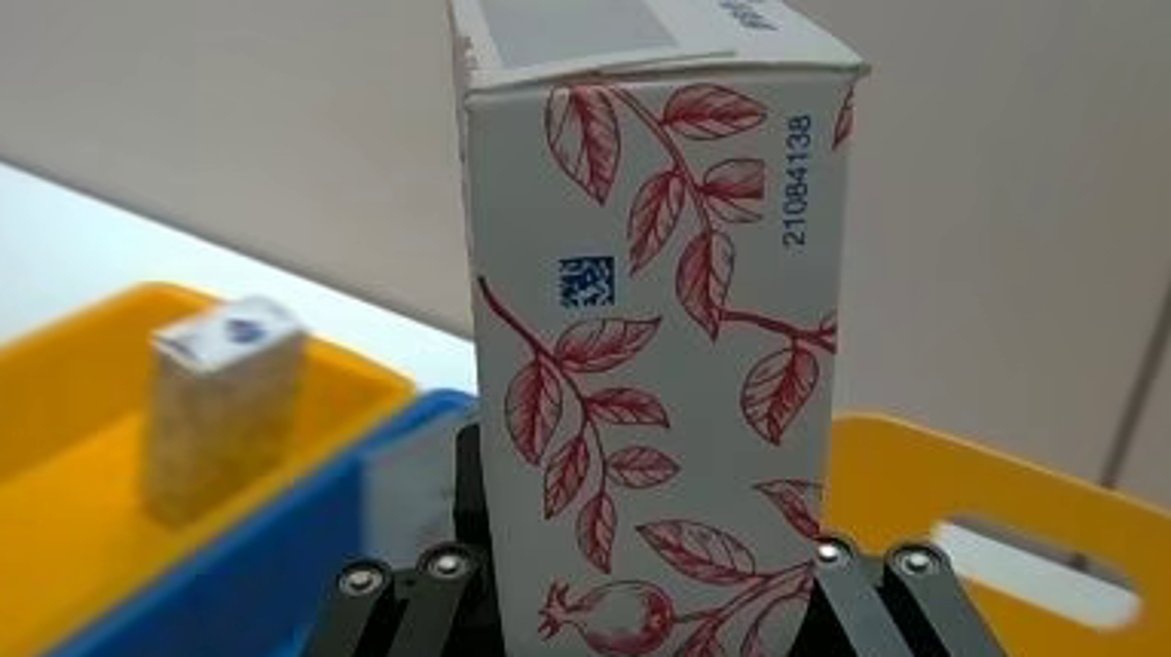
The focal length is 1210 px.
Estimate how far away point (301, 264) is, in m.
0.83
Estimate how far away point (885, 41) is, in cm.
57.0
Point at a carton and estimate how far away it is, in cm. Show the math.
Location: (646, 389)
Opposite edges: (475, 340), (840, 306)
Apparent size = √((840 − 475)² + (340 − 306)²) = 367 px
Actual size ≈ 3.6 cm
Distance from the camera = focal length × actual size / apparent size = 1210 × 3.6 / 367 = 11.9 cm
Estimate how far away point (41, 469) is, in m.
0.59
